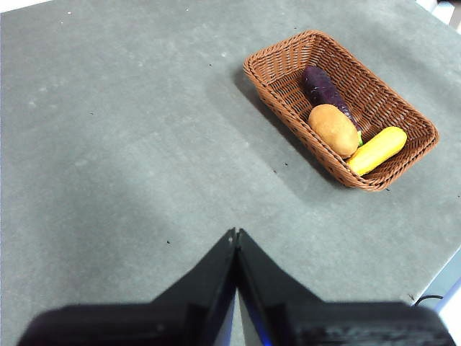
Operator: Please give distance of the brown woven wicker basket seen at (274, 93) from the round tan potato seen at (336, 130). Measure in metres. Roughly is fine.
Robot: 0.11
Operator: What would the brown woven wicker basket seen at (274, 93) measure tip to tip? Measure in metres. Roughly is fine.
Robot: 0.29
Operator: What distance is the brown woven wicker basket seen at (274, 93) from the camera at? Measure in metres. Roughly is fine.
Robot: 0.50
